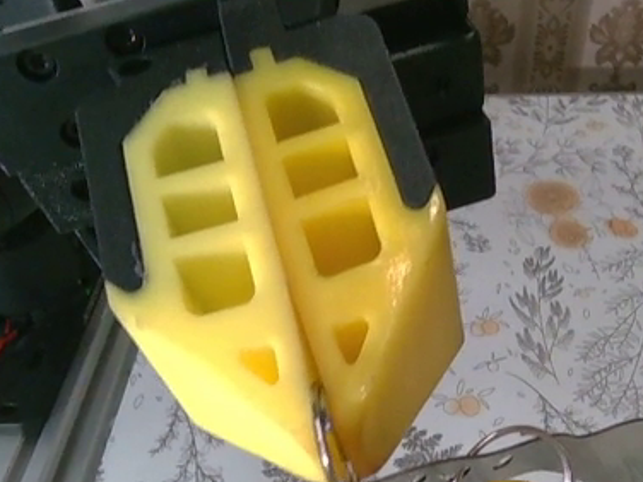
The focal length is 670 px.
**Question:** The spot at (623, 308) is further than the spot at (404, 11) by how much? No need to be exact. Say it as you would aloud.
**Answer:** Twenty-five centimetres

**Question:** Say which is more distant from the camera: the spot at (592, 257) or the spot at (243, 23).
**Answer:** The spot at (592, 257)

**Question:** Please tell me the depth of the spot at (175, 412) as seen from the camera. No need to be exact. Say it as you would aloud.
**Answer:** Thirty-eight centimetres

